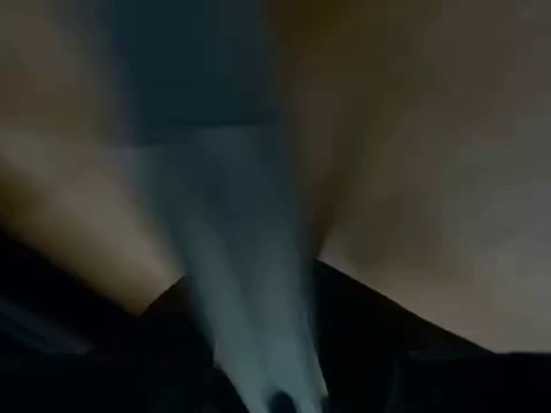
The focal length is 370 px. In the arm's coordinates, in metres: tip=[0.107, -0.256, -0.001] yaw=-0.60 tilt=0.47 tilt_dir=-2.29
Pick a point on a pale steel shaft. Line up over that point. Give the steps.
Pale steel shaft: pixel (233, 218)
Spot straight below the gripper: (258, 248)
Gap right in the picture: about -0.008 m
Gap up in the picture: about 0.017 m
Picture right, in the arm's axes = (cos(yaw), sin(yaw)) = (cos(-0.60), sin(-0.60)) = (0.825, -0.565)
Picture up, in the arm's axes = (-sin(yaw), cos(yaw)) = (0.565, 0.825)
Move = gap right * picture right + gap up * picture up = -0.008 * (0.825, -0.565) + 0.017 * (0.565, 0.825) = (0.003, 0.019) m
New position = tip + move = (0.107, -0.256) + (0.003, 0.019) = (0.110, -0.237) m
Length of the move = sqrt(0.003^2 + 0.019^2) = 0.019 m
Lined up already (within 0.02 m)? 0.019 < 0.02, so yes
